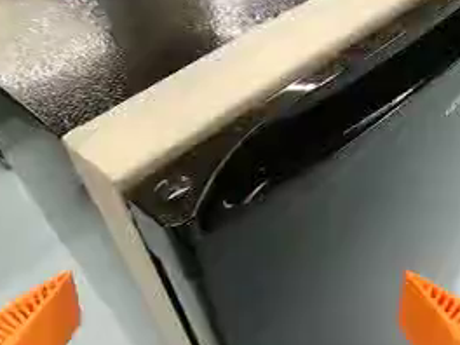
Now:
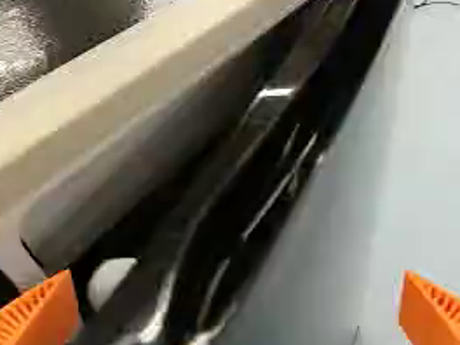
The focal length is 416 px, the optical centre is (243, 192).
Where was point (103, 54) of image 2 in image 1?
[299, 27]
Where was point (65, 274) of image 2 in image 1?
moved
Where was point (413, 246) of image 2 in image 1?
out of view
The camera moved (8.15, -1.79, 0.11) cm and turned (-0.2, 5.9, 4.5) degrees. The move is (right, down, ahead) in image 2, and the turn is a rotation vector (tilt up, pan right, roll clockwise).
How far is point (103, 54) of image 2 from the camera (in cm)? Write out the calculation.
Match in image 1: (299, 27)
Lens distortion: small
Without the rotation = (299, 27) rotated by (0.2, -5.9, -4.5) degrees = (243, 24)
Parallax in x = 243 - 103 = 140 px
Pixels from centre = 243 - 243 = 0 px
Depth = (focal length * move right - pixels from centre * move ahead) / parallax = (416 * 8.15 - 0 * 0.11) / 140 = (3390.4 - 0) / 140 = 3390.4 / 140 = 24.2 cm
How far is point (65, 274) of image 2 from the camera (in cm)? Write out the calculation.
Match in image 1: it moved, so can't triangulate
Depth ~ 17.3 cm
